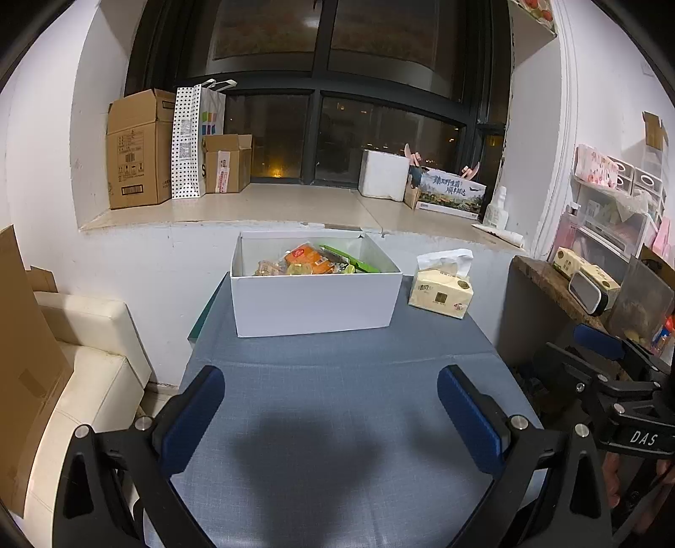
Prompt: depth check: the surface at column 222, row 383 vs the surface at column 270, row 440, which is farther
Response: surface at column 270, row 440

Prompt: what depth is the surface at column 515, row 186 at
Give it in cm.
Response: 71.6

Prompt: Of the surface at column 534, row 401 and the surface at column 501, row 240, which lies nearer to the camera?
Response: surface at column 501, row 240

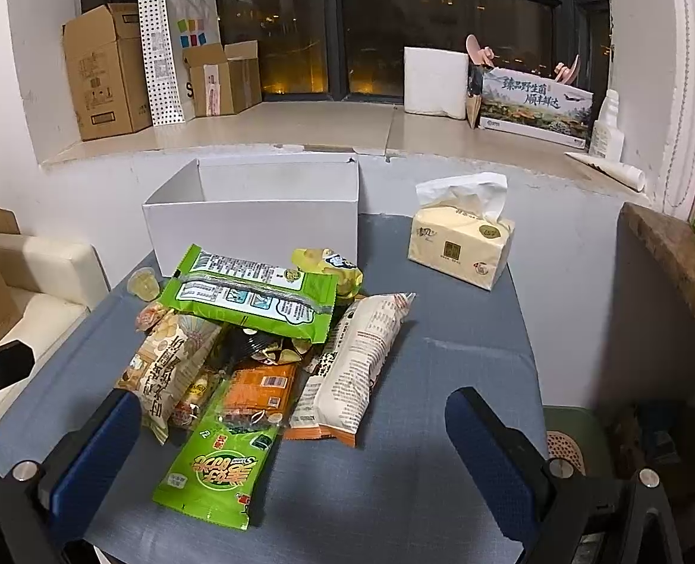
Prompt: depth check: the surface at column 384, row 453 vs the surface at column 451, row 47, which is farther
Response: surface at column 451, row 47

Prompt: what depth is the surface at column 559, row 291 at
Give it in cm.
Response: 66.6

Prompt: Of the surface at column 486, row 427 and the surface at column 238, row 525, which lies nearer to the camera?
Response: surface at column 486, row 427

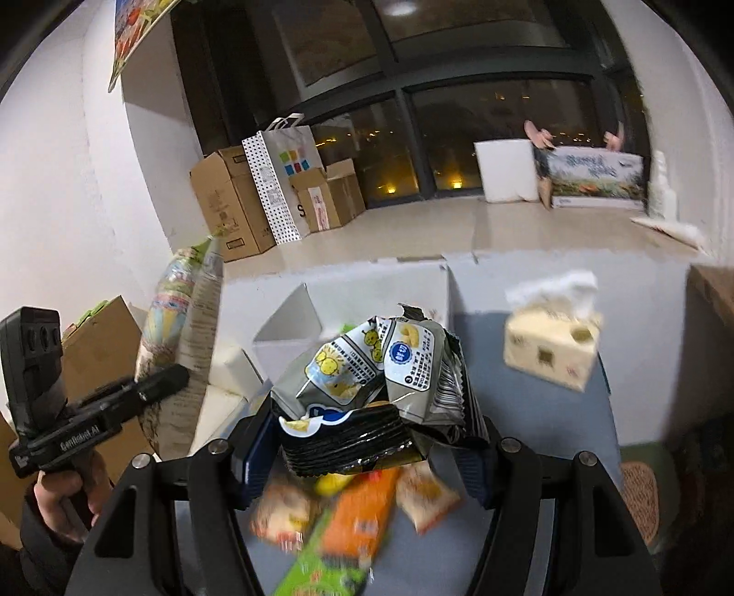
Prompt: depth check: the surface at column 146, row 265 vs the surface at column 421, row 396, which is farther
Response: surface at column 146, row 265

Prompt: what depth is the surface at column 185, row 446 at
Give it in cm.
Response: 16.9

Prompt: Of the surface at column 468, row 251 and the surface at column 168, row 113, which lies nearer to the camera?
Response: surface at column 468, row 251

